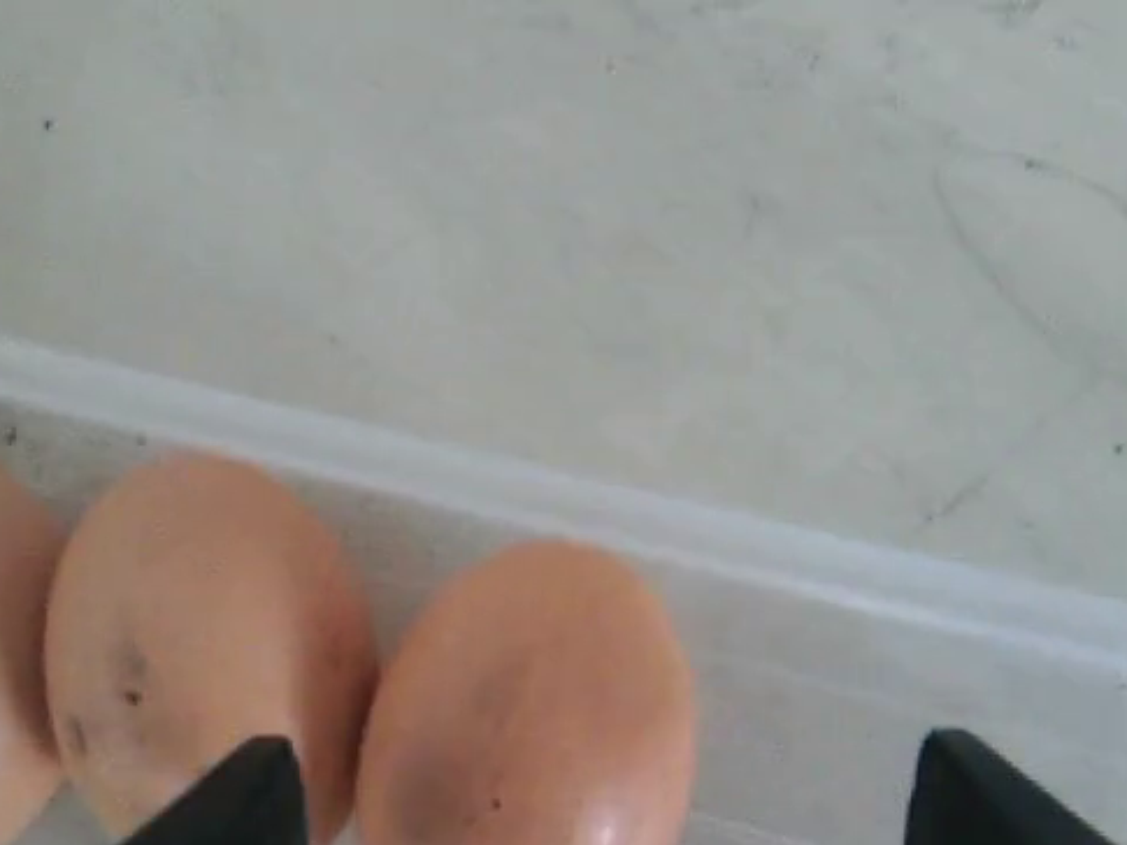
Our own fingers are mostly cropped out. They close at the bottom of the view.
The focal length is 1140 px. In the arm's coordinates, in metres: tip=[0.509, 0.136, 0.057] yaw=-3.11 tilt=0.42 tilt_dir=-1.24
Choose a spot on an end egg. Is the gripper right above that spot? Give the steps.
End egg: at (528, 769)
Spot straight below the gripper: (614, 798)
Gap right in the image ≈ -0.010 m
Gap up in the image ≈ 0.003 m
Image right, in the arm's axes = (cos(yaw), sin(yaw)) = (cos(-3.11), sin(-3.11)) = (-1.000, -0.032)
Image up, in the arm's axes = (-sin(yaw), cos(yaw)) = (0.032, -1.000)
Move = gap right × image right + gap up × image up = -0.010 × (-1.000, -0.032) + 0.003 × (0.032, -1.000) = (0.010, -0.003) m
New position = tip + move = (0.509, 0.136) + (0.010, -0.003) = (0.519, 0.133) m
Distance to move = √(0.010² + (-0.003)²) = 0.010 m
Lined up (within 0.02 m)? 0.010 < 0.02, so yes
